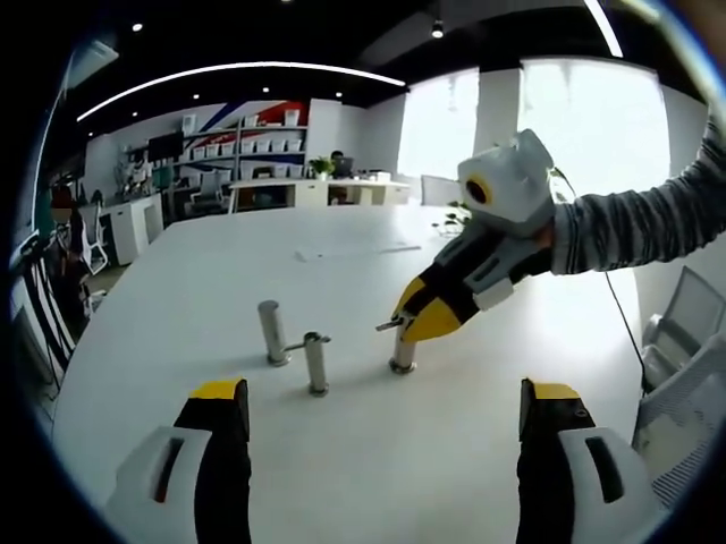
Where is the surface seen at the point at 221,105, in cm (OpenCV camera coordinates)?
(-345.3, -377.1, 341.8)

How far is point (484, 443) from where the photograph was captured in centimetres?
15.1

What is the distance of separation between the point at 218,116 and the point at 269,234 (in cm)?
550.9

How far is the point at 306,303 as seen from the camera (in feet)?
1.063

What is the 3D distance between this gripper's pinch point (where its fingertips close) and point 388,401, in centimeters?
9.4

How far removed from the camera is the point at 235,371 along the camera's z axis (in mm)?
195

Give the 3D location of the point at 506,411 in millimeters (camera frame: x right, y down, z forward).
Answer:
(122, 129, 179)

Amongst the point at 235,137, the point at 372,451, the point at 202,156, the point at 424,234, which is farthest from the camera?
the point at 235,137

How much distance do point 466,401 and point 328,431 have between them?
12.8 cm

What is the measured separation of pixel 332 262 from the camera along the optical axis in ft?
1.517

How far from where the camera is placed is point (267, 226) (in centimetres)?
67.3

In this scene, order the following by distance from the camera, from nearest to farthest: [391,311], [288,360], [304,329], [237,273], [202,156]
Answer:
1. [288,360]
2. [304,329]
3. [391,311]
4. [237,273]
5. [202,156]

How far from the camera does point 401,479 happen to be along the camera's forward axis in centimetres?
12.5

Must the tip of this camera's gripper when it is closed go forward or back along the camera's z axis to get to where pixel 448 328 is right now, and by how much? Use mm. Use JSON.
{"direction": "forward", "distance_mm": 72}

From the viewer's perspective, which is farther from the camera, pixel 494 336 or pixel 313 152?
pixel 313 152

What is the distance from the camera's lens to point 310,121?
173.63 inches

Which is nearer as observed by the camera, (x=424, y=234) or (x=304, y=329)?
(x=304, y=329)

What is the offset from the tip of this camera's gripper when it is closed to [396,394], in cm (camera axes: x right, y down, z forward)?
(1.3, 4.9, 8.5)

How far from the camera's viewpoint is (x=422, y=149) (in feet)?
11.939

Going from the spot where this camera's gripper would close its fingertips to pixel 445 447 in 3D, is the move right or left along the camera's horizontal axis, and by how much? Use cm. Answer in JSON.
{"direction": "right", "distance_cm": 5.0}

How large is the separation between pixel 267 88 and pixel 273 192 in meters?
2.425

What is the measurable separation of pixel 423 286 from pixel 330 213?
2.496 ft

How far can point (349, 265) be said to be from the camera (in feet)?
1.485

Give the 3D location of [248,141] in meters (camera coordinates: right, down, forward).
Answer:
(-2.690, -2.825, 3.882)

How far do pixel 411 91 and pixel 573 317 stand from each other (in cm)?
482.8

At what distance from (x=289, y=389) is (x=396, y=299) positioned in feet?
0.685

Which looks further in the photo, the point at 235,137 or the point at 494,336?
the point at 235,137
